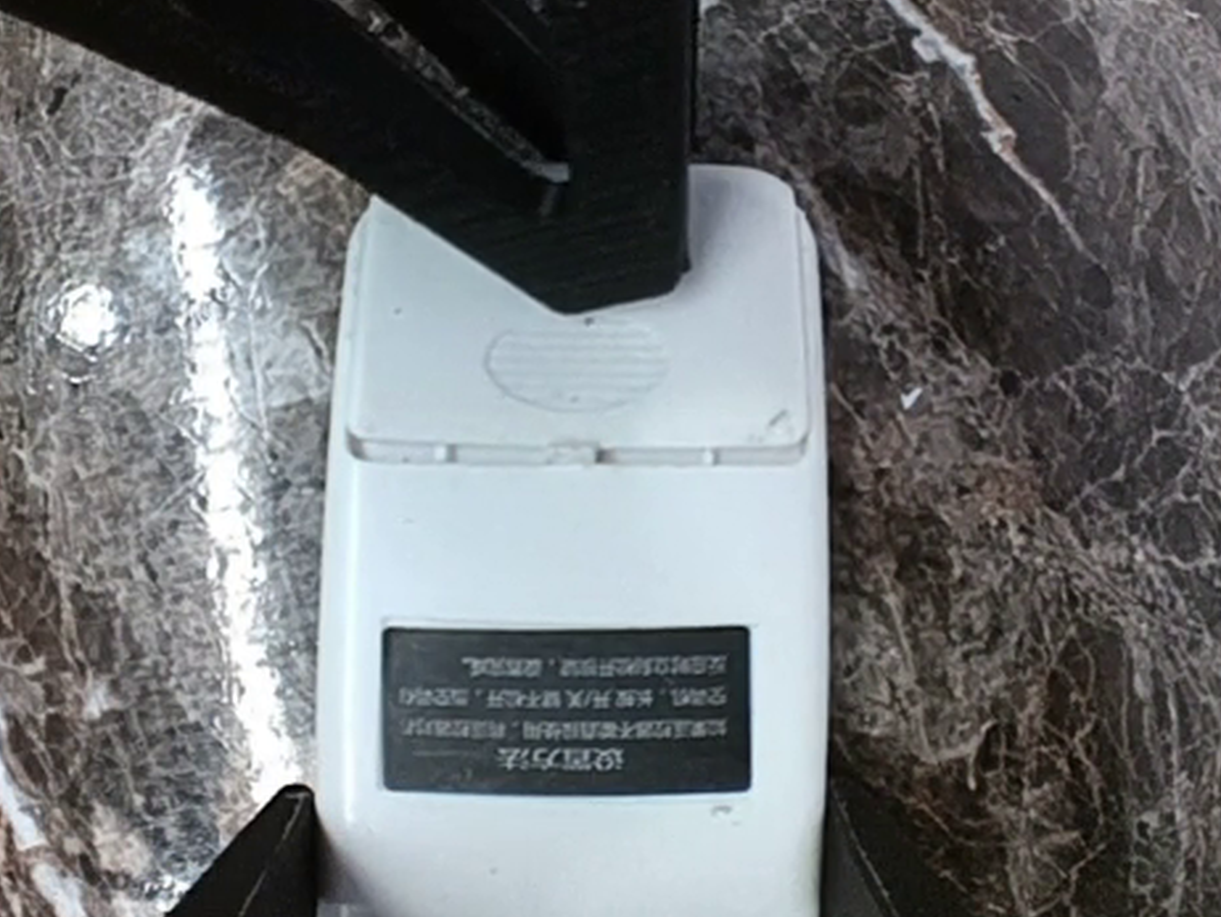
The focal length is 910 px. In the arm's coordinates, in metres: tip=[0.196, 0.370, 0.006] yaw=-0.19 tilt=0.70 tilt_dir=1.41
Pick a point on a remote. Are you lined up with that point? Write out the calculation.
Remote: pixel (569, 529)
Where the gripper would land if it went straight down: (568, 832)
Error right in the image ~ 0.001 m
Error up in the image ~ 0.034 m
Image right, in the arm's axes = (cos(yaw), sin(yaw)) = (cos(-0.19), sin(-0.19)) = (0.982, -0.189)
Image up, in the arm's axes = (-sin(yaw), cos(yaw)) = (0.189, 0.982)
Move = error right * image right + error up * image up = 0.001 * (0.982, -0.189) + 0.034 * (0.189, 0.982) = (0.007, 0.033) m
Target = tip + move = (0.196, 0.370) + (0.007, 0.033) = (0.203, 0.403) m
Distance to move = sqrt(0.007**2 + 0.033**2) = 0.034 m
Lined up (within 0.02 m)? 0.034 >= 0.02, so no
